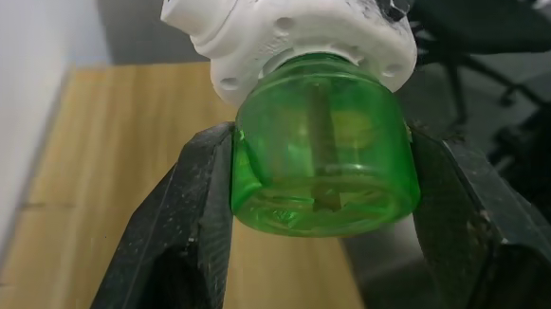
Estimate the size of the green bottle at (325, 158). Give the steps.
Real span ≈ 4.5 cm
Edges: (325, 54), (325, 236)
Span in pixels = 236 - 54 = 182 px
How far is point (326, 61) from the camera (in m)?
0.084
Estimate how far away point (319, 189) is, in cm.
7.6
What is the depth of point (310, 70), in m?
0.084
